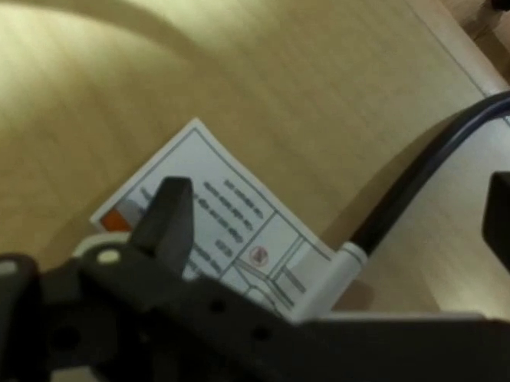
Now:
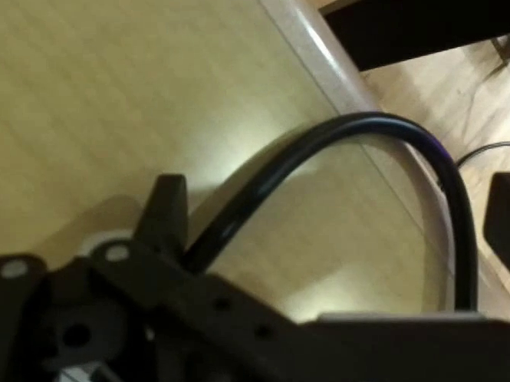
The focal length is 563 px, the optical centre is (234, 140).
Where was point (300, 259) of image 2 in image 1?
[469, 219]
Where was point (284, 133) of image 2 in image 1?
[442, 110]
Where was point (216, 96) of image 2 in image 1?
[382, 73]
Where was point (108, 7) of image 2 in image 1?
[296, 1]
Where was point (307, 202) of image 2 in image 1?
[469, 170]
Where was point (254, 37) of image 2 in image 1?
[409, 33]
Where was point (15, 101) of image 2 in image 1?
[231, 58]
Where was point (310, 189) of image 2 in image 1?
[471, 159]
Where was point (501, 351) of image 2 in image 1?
on the gripper
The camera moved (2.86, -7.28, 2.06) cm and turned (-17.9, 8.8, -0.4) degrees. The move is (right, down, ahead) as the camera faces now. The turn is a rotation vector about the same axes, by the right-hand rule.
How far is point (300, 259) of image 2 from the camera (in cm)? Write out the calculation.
Match in image 1: (469, 219)
Lens distortion: small
Without the rotation = (469, 219) rotated by (17.9, -8.8, 0.4) degrees = (373, 43)
Parallax in y = 43 - 259 = -216 px
Pixels from centre = 43 - 140 = -97 px
Depth = (focal length * move down - pixels from centre * move ahead) / parallax = (563 * (-7.28) - (-97) * 2.06) / (-216) = (-4098.64 - (-199.82)) / (-216) = -3898.82 / (-216) = 18.1 cm
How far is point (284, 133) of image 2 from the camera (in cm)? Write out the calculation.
Match in image 1: (442, 110)
Lens distortion: small
Without the rotation = (442, 110) rotated by (17.9, -8.8, 0.4) degrees = (359, -69)
Parallax in y = -69 - 133 = -202 px
Pixels from centre = -69 - 140 = -209 px
Depth = (focal length * move down - pixels from centre * move ahead) / parallax = (563 * (-7.28) - (-209) * 2.06) / (-202) = (-4098.64 - (-430.54)) / (-202) = -3668.1 / (-202) = 18.2 cm
